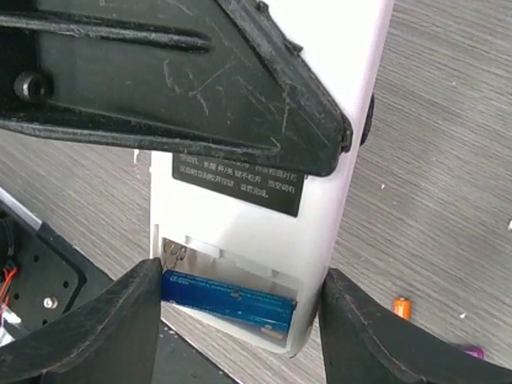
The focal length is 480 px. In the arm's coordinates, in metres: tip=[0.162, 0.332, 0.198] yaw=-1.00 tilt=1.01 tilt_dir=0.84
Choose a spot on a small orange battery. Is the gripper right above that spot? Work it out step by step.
Small orange battery: at (404, 302)
Going straight down, the gripper lands at: (240, 276)
Error right in the image ≈ 0.032 m
Error up in the image ≈ -0.021 m
Image right, in the arm's axes = (cos(yaw), sin(yaw)) = (cos(-1.00), sin(-1.00)) = (0.540, -0.841)
Image up, in the arm's axes = (-sin(yaw), cos(yaw)) = (0.841, 0.540)
Move = error right × image right + error up × image up = 0.032 × (0.540, -0.841) + (-0.021) × (0.841, 0.540) = (0.000, -0.038) m
Goal = tip + move = (0.162, 0.332) + (0.000, -0.038) = (0.162, 0.294) m
Length of the move = √(0.000² + (-0.038)²) = 0.038 m
Lined up (within 0.02 m)? 0.038 ≥ 0.02, so no
